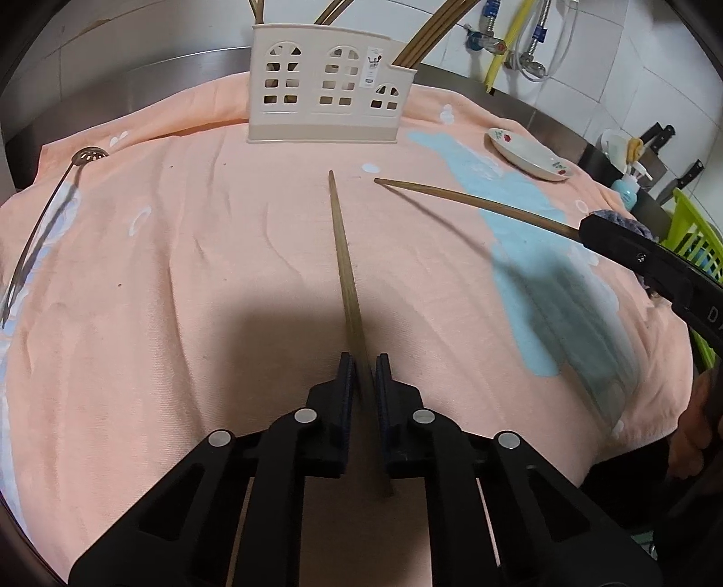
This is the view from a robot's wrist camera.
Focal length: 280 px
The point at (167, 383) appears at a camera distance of 0.10 metres.
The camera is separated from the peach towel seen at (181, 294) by 0.13 metres.
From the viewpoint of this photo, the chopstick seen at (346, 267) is 0.17 metres away.
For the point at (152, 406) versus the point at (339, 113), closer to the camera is the point at (152, 406).
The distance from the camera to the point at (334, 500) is 0.09 metres.
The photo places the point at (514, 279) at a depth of 0.19 metres.
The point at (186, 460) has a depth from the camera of 0.05 metres.
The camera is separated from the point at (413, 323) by 0.15 metres.
